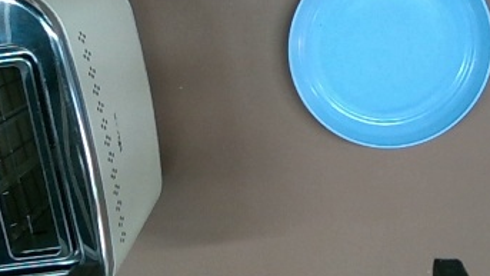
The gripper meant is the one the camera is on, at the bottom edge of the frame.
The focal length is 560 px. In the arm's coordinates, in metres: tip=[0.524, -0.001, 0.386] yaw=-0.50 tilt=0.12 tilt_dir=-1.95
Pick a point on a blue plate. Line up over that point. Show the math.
Blue plate: at (393, 26)
Where the gripper would land: (290, 44)
Gap right in the image ≈ 0.101 m
Gap up in the image ≈ 0.013 m
Image right, in the arm's axes = (cos(yaw), sin(yaw)) = (cos(-0.50), sin(-0.50)) = (0.878, -0.479)
Image up, in the arm's axes = (-sin(yaw), cos(yaw)) = (0.479, 0.878)
Move = gap right · image right + gap up · image up = 0.101 · (0.878, -0.479) + 0.013 · (0.479, 0.878) = (0.095, -0.037) m
New position = tip + move = (0.524, -0.001) + (0.095, -0.037) = (0.619, -0.038) m
Distance to move = √(0.095² + (-0.037)²) = 0.102 m
Lined up before the move (within 0.02 m)? 0.102 ≥ 0.02, so no
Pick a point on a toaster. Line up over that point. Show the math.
Toaster: at (32, 56)
Where the gripper would land: (290, 44)
Gap right in the image ≈ -0.168 m
Gap up in the image ≈ 0.027 m, ignoring height (the point only appears below the landing spot because of the viewpoint)
Image right, in the arm's axes = (cos(yaw), sin(yaw)) = (cos(-0.50), sin(-0.50)) = (0.878, -0.479)
Image up, in the arm's axes = (-sin(yaw), cos(yaw)) = (0.479, 0.878)
Move = gap right · image right + gap up · image up = -0.168 · (0.878, -0.479) + 0.027 · (0.479, 0.878) = (-0.135, 0.104) m
New position = tip + move = (0.524, -0.001) + (-0.135, 0.104) = (0.389, 0.103) m
Distance to move = √((-0.135)² + 0.104²) = 0.170 m
Lined up before the move (within 0.02 m)? 0.170 ≥ 0.02, so no
